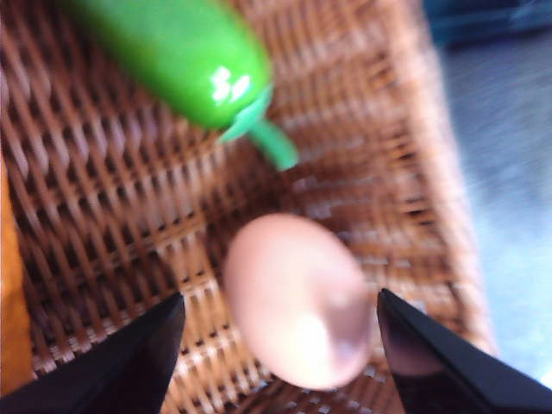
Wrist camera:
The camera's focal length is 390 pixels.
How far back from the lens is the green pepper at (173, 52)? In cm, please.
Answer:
About 10.0 centimeters
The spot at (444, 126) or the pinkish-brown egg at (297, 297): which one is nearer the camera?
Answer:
The pinkish-brown egg at (297, 297)
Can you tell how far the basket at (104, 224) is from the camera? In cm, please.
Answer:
About 12.5 centimeters
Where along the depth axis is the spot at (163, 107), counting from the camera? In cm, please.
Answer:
About 13.0 centimeters
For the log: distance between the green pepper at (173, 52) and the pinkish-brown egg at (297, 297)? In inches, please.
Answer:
About 3.0 inches
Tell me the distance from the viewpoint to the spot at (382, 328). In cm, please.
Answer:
About 11.9 centimeters
